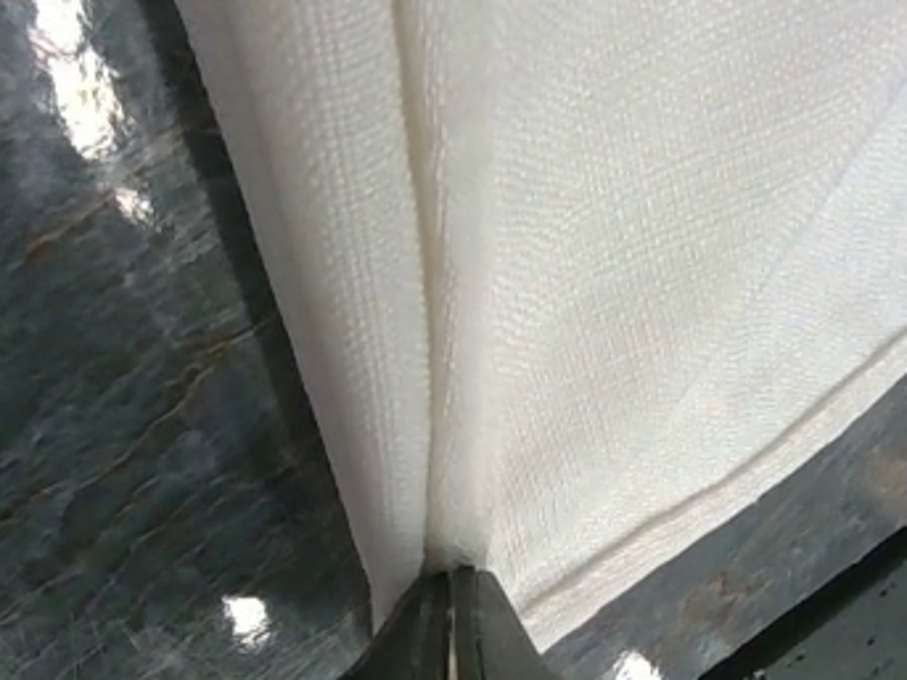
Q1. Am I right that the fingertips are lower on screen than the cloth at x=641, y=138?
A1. Yes.

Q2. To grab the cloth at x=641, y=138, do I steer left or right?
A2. Right.

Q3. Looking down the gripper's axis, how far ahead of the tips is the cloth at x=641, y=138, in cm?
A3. Roughly 2.9 cm.

